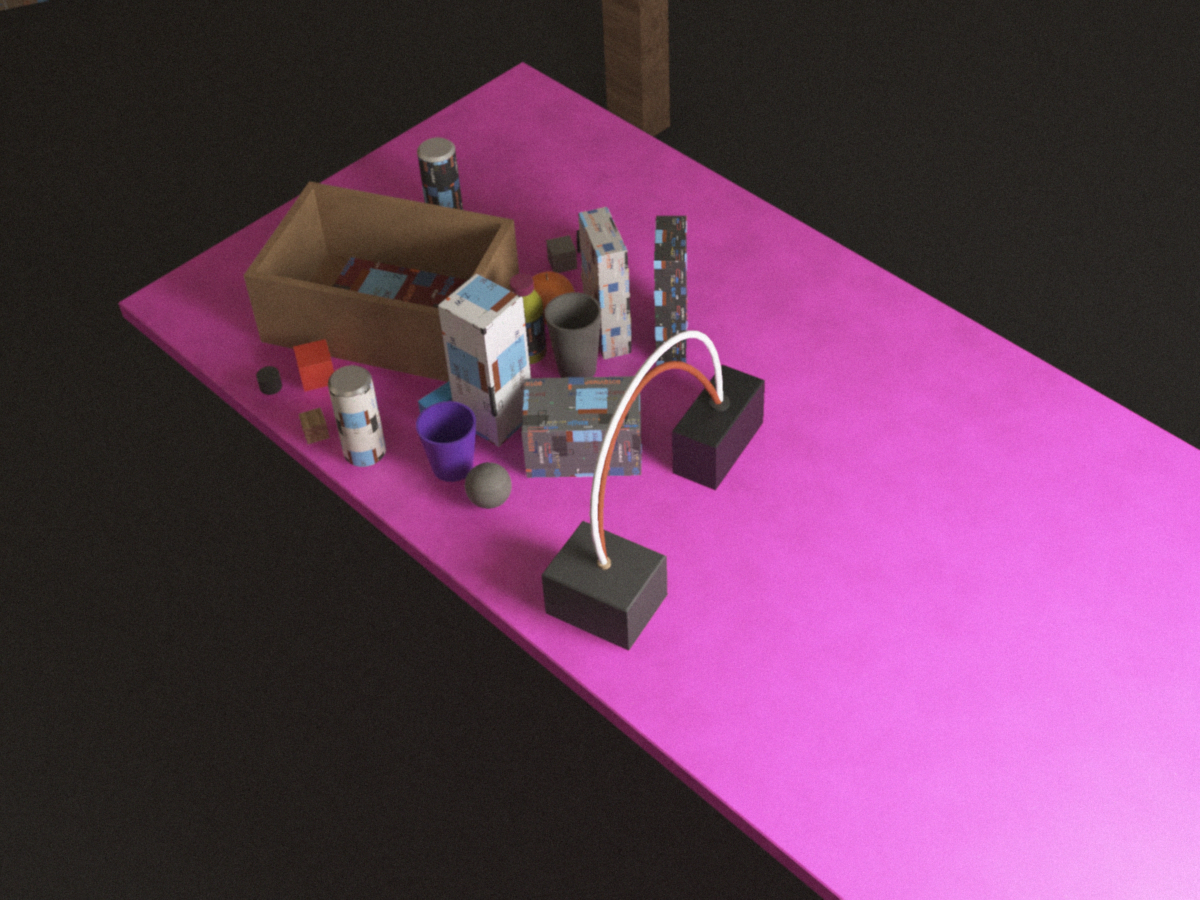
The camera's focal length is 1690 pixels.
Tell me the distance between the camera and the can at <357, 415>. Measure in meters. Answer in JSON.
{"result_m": 2.04}
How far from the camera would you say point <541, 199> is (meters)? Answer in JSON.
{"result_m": 2.46}
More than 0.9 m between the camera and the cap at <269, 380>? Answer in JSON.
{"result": true}
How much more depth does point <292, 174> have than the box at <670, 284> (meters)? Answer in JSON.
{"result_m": 1.73}
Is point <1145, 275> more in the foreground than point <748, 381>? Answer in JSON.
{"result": false}
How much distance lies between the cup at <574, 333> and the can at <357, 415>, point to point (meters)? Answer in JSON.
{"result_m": 0.29}
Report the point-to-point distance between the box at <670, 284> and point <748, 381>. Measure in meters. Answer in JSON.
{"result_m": 0.16}
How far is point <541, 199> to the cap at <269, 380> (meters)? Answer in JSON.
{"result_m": 0.51}
